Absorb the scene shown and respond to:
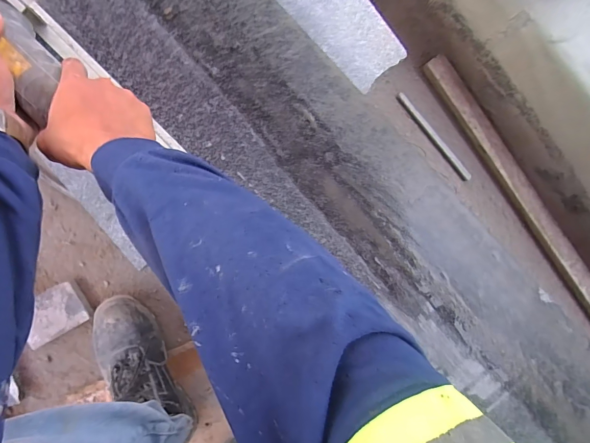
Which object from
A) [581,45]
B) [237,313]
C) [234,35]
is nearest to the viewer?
[237,313]

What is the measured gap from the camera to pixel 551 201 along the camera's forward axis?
67.4 cm

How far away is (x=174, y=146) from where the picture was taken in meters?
0.413

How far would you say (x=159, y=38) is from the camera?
40.7 centimetres

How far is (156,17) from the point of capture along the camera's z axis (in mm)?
405

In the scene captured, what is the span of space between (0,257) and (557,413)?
2.111ft

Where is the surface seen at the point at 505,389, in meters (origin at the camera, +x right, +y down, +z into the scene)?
(0.280, 0.224, 0.452)

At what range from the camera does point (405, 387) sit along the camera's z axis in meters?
0.153

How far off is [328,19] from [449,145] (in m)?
0.364

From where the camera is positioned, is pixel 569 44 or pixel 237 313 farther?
pixel 569 44

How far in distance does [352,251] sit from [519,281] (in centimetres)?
22.4

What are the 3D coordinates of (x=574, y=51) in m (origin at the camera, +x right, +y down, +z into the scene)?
(0.385, -0.234, 0.468)

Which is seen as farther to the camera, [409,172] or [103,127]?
[409,172]

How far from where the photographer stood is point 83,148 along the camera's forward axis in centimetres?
26.7

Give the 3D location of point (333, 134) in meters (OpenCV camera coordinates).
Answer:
(0.048, -0.109, 0.427)

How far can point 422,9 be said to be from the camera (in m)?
0.625

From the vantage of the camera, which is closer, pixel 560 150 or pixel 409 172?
pixel 409 172

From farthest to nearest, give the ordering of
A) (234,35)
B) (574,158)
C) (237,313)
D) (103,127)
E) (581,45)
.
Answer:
(574,158), (581,45), (234,35), (103,127), (237,313)

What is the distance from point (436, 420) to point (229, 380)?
10.8 cm

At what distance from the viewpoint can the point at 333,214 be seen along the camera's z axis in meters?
0.430

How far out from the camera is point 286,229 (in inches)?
8.19

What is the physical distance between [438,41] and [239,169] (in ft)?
1.574

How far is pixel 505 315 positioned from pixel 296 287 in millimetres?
402
